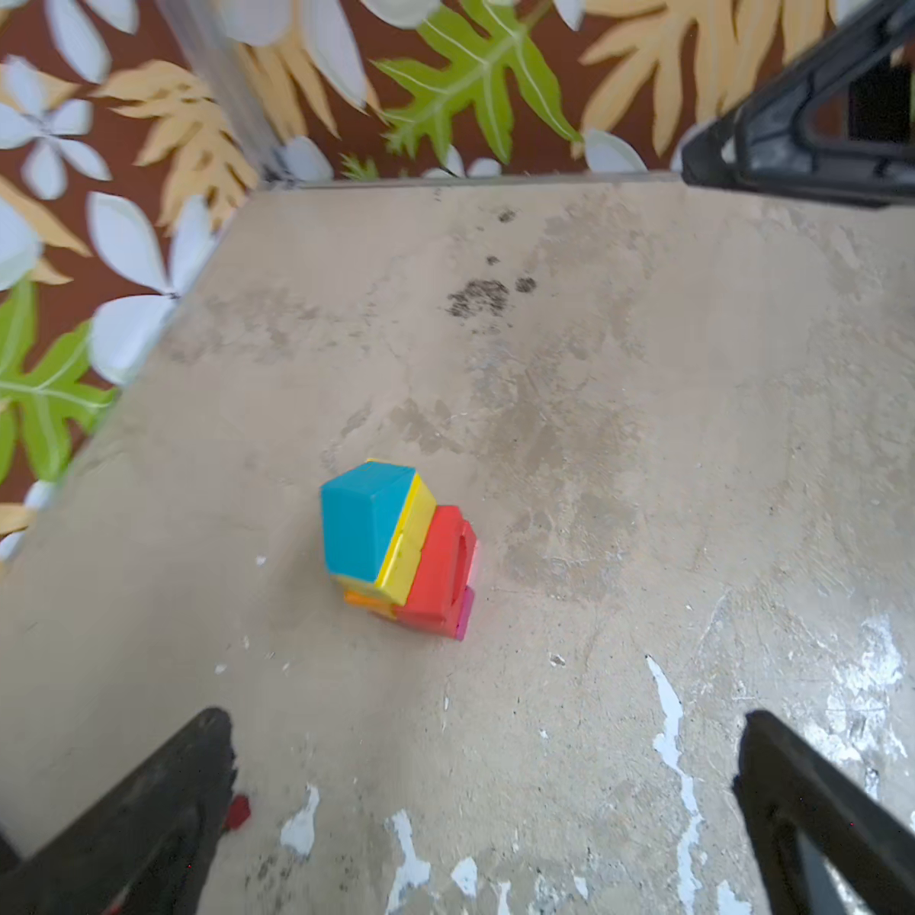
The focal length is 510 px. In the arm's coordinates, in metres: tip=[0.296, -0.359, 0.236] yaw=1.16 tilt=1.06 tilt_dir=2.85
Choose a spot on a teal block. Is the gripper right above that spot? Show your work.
Teal block: pixel (364, 500)
Where the gripper would land: (571, 791)
Offset right in the picture ≈ -0.075 m
Offset up in the picture ≈ 0.106 m
Picture right, in the arm's axes = (cos(yaw), sin(yaw)) = (cos(1.16), sin(1.16)) = (0.399, 0.917)
Picture up, in the arm's axes = (-sin(yaw), cos(yaw)) = (-0.917, 0.399)
Move = offset right · picture right + offset up · picture up = -0.075 · (0.399, 0.917) + 0.106 · (-0.917, 0.399) = (-0.127, -0.026) m
Target = tip + move = (0.296, -0.359) + (-0.127, -0.026) = (0.169, -0.385) m
Length of the move = √((-0.127)² + (-0.026)²) = 0.130 m
Lined up (within 0.02 m)? 0.130 ≥ 0.02, so no
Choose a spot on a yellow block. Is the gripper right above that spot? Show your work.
Yellow block: pixel (390, 589)
Where the gripper would land: (571, 791)
Offset right in the picture ≈ -0.077 m
Offset up in the picture ≈ 0.082 m
Picture right, in the arm's axes = (cos(yaw), sin(yaw)) = (cos(1.16), sin(1.16)) = (0.399, 0.917)
Picture up, in the arm's axes = (-sin(yaw), cos(yaw)) = (-0.917, 0.399)
Move = offset right · picture right + offset up · picture up = -0.077 · (0.399, 0.917) + 0.082 · (-0.917, 0.399) = (-0.106, -0.038) m
Target = tip + move = (0.296, -0.359) + (-0.106, -0.038) = (0.190, -0.397) m
Length of the move = √((-0.106)² + (-0.038)²) = 0.113 m
Lined up (within 0.02 m)? 0.113 ≥ 0.02, so no
